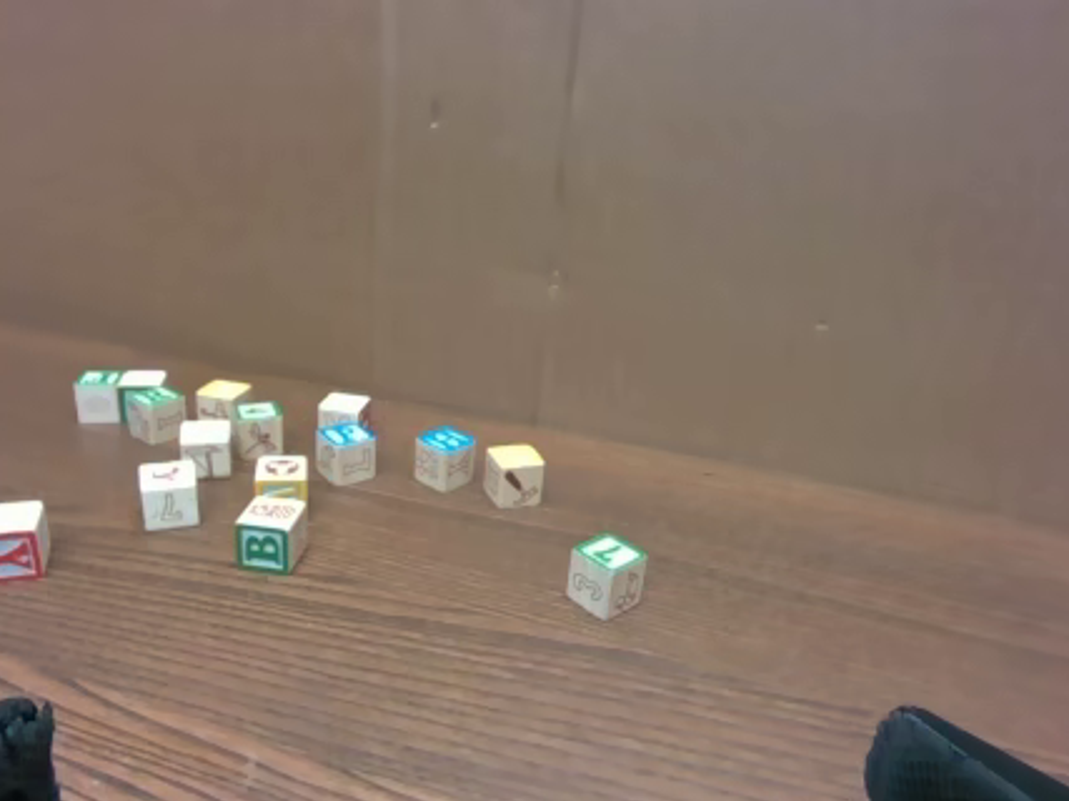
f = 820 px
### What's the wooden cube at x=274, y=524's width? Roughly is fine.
4 cm

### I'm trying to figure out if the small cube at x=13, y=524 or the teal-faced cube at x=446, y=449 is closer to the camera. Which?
the small cube

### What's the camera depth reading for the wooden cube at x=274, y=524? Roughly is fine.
43 cm

